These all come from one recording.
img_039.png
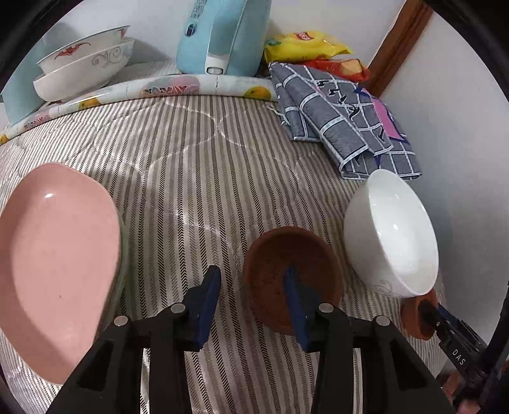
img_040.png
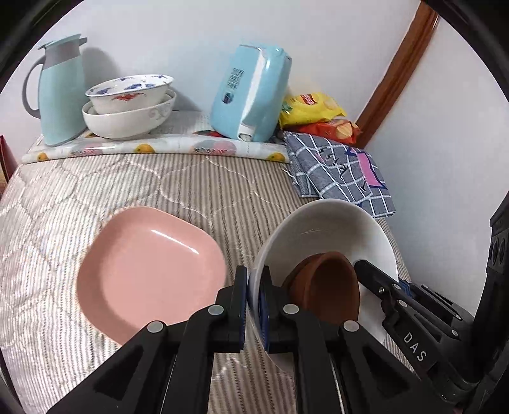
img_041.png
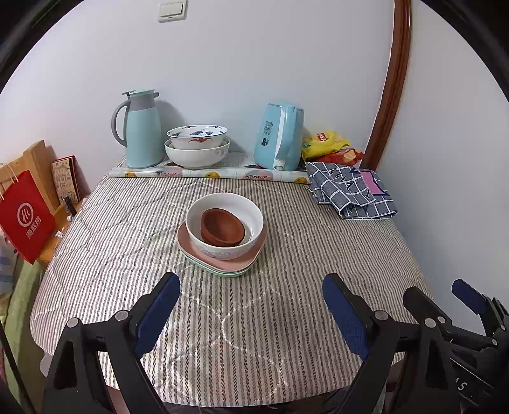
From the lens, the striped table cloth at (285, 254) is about 14.4 inches away.
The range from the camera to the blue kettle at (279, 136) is 19.4 inches.
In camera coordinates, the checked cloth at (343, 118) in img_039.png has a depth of 7.0 inches.
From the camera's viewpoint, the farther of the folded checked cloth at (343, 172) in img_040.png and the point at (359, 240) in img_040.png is the folded checked cloth at (343, 172) in img_040.png.
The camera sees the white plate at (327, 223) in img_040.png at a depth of 5.5 inches.
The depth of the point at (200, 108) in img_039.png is 8.4 inches.
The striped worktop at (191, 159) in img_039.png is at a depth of 6.8 inches.
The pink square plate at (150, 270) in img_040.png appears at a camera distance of 7.4 inches.
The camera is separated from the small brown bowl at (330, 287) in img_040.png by 5.2 inches.
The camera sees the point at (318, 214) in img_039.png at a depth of 7.2 inches.
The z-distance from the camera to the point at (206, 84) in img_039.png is 8.2 inches.
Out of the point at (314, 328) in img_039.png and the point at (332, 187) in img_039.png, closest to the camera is the point at (314, 328) in img_039.png.
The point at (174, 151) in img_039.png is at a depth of 6.9 inches.
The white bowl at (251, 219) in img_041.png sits 13.1 inches from the camera.
